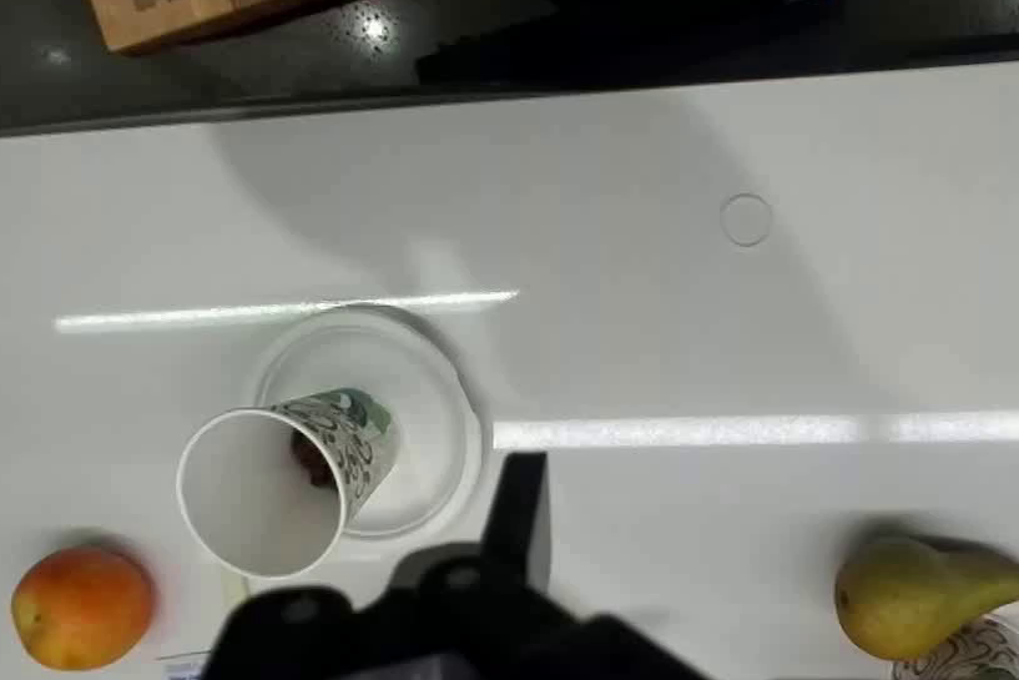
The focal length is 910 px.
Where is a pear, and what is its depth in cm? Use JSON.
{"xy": [916, 588], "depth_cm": 48.0}
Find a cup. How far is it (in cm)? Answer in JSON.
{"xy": [284, 466], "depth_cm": 53.4}
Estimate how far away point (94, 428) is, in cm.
59.0
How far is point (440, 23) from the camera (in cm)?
127.4
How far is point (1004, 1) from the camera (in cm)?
119.7
